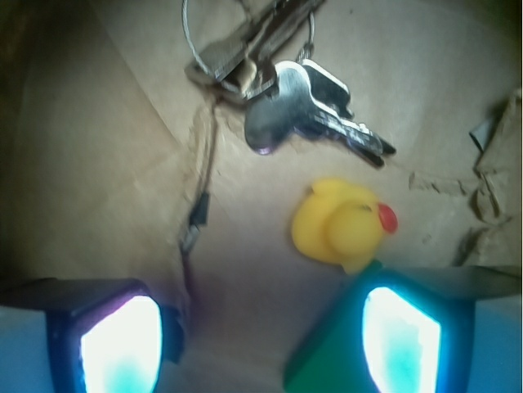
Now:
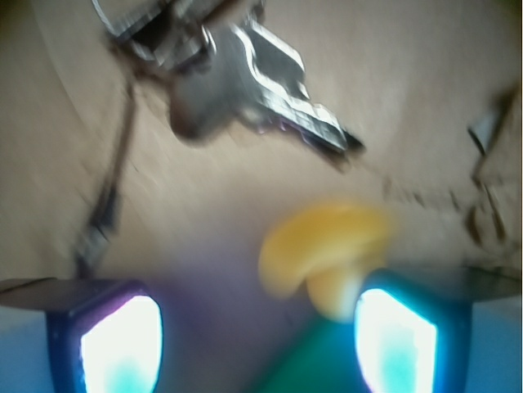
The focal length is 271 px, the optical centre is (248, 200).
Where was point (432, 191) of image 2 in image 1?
[444, 180]
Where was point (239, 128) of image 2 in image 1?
[298, 139]
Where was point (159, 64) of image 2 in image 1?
[242, 94]
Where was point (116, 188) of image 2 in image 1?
[205, 189]
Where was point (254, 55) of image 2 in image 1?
[311, 84]
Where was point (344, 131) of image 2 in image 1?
[381, 140]
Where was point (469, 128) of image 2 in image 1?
[470, 132]
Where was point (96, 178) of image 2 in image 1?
[190, 182]
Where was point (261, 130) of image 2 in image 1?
[315, 140]
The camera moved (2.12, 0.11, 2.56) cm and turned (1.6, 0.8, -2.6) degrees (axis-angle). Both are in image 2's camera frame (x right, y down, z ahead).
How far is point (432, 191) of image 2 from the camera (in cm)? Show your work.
Same point in image 1: (444, 180)
Lens distortion: too large to triangulate
Depth ≈ 7.2 cm
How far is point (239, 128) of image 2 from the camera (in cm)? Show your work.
Same point in image 1: (298, 139)
Lens distortion: small
Without the rotation = (298, 139) rotated by (-1.6, -0.8, 2.6) degrees = (296, 149)
Disparity in x = 296 − 239 = 57 px
Pixels from centre = 296 − 248 = 48 px
Depth = (focal length × move right − pixels from centre × move ahead) / disparity = (271 × 2.12 − 48 × 2.56) / 57 = (574.52 − 122.88) / 57 = 451.64 / 57 = 7.9 cm
